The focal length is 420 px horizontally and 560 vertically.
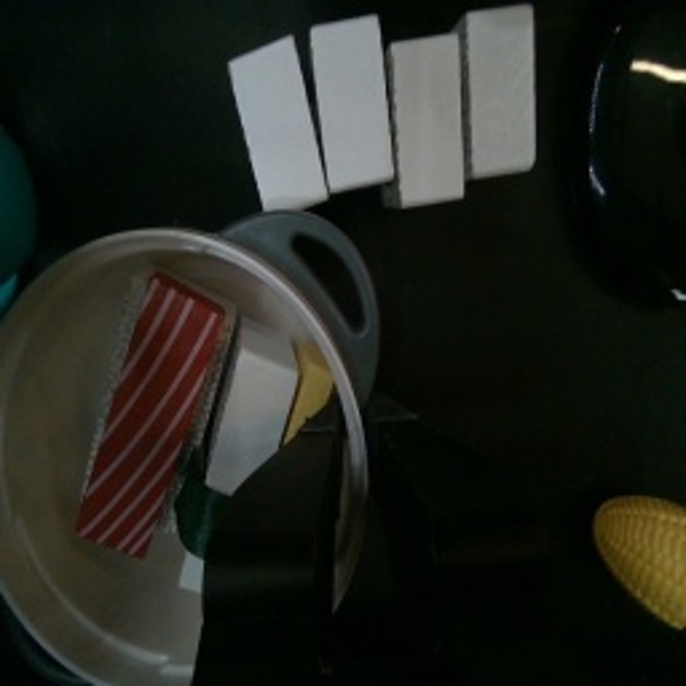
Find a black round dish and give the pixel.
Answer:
(644, 164)

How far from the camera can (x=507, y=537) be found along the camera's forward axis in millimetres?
71

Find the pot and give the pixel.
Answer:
[111,352]

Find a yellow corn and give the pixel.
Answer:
(639, 550)

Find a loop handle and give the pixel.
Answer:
[322, 282]

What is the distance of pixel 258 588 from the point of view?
0.227 feet
